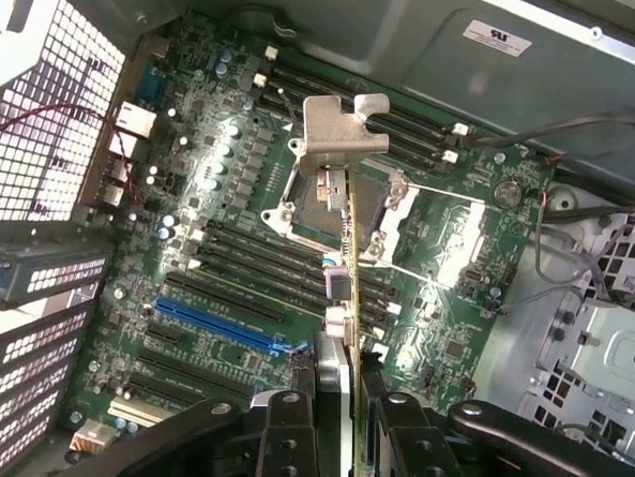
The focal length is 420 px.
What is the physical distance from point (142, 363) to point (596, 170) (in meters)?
0.37

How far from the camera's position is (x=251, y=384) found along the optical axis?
0.31m

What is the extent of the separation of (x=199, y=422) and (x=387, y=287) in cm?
23.0

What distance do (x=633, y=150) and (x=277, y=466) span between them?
11.26 inches

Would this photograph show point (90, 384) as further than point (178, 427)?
Yes

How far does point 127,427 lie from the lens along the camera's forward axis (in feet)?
1.01

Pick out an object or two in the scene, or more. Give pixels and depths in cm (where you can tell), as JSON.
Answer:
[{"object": "drive cage", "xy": [614, 345], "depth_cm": 24.2}, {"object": "gpu", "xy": [346, 259]}, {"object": "CPU socket", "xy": [311, 200]}, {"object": "motherboard", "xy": [228, 207], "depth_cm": 30.8}, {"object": "silver bracket", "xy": [339, 132]}]

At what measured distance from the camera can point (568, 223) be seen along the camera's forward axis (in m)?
0.34

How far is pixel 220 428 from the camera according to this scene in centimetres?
9.5

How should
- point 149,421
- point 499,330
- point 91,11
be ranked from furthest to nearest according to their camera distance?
point 499,330 > point 149,421 > point 91,11

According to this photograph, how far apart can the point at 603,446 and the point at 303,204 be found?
251 mm

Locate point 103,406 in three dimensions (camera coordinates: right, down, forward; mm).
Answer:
(-161, 127, 311)

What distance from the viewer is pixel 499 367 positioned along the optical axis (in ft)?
1.10

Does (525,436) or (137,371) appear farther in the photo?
(137,371)

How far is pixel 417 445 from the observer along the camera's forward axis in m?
0.09

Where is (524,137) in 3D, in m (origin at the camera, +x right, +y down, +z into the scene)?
(0.128, -0.063, 0.263)

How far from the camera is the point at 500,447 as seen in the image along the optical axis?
95mm

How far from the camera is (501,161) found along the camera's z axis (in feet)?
1.03
